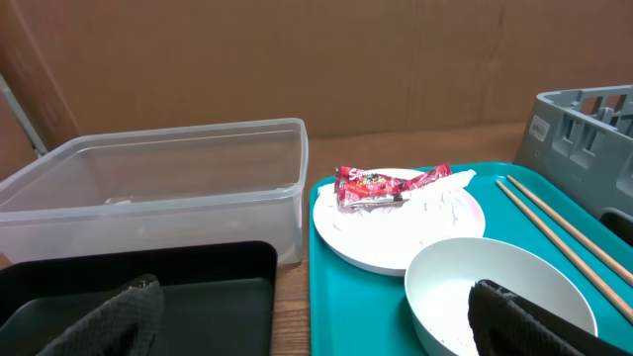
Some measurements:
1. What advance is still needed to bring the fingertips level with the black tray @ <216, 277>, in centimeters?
16.9 centimeters
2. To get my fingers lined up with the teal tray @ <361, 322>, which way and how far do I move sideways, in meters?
right: 0.037 meters
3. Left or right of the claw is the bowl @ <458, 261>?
right
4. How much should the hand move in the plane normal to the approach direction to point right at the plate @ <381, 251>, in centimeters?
right: 6.3 centimeters and down: 13.2 centimeters
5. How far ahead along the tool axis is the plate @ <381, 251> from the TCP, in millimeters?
182 millimeters
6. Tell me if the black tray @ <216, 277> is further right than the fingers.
no
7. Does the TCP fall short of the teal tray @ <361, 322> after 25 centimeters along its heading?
no
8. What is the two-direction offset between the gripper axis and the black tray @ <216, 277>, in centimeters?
left: 9.9 centimeters and down: 15.3 centimeters
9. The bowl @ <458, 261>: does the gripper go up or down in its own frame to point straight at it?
down
